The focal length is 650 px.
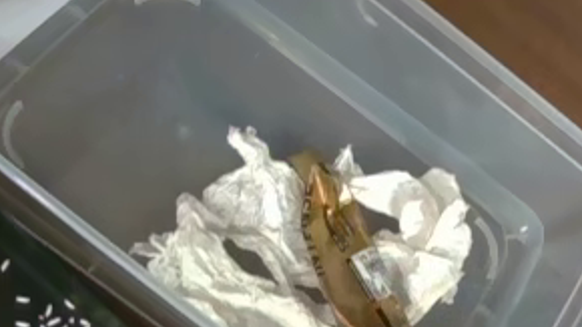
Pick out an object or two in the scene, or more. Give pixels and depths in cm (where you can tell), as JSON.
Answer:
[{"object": "tissues", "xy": [237, 245], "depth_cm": 35.9}, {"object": "clear box", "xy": [528, 277]}]

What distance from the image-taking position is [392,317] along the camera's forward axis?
12.77 inches

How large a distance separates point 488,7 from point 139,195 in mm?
278

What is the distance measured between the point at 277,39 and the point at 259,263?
14.7cm

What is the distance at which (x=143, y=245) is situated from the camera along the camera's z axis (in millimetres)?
349

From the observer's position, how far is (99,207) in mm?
367

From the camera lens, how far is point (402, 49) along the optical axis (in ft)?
1.18

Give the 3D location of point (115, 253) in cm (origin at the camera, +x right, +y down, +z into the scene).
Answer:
(-7.0, 3.7, 26.9)

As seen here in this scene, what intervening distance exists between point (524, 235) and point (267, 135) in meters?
0.17

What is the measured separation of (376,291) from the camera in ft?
1.10

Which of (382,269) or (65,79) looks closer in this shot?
(382,269)

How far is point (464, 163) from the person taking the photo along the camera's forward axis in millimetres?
400

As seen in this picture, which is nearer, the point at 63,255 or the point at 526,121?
the point at 526,121

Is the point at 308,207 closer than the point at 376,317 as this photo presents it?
No

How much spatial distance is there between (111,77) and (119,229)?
0.09 m

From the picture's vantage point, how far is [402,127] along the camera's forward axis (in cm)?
40.9

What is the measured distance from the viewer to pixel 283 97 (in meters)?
0.41

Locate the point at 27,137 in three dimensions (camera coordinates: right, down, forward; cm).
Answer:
(-14.2, -1.3, 37.8)
